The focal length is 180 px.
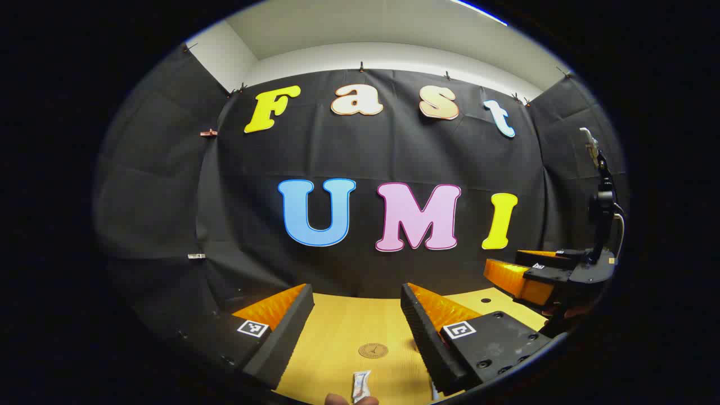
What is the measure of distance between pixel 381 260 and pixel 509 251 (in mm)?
684

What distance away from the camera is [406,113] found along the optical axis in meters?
0.687

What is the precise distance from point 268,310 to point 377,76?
1.048m

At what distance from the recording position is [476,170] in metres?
0.649

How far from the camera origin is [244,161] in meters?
0.706

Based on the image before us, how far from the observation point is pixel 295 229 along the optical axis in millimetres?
712

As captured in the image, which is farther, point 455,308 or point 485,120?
point 485,120

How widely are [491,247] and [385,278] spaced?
0.537 metres

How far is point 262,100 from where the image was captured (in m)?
0.701

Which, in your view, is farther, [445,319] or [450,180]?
[450,180]

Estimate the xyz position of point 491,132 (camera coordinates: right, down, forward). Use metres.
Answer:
(0.639, -0.415, 0.627)

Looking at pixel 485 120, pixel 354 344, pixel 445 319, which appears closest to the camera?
pixel 445 319

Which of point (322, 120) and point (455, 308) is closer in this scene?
point (455, 308)

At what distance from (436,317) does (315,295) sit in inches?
34.31

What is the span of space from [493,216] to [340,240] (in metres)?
0.701

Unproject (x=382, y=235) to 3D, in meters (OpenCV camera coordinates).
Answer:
(0.091, 0.129, 0.712)

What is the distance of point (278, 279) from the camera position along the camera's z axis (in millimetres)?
766

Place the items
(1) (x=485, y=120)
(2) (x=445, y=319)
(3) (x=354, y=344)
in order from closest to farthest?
(2) (x=445, y=319) → (3) (x=354, y=344) → (1) (x=485, y=120)

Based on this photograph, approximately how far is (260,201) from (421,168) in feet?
2.311

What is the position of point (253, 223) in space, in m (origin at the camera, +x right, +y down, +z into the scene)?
(-0.482, 0.082, 0.714)

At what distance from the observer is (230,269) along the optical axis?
0.656 m

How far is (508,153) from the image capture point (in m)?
0.623

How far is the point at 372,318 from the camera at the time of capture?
62.3 centimetres
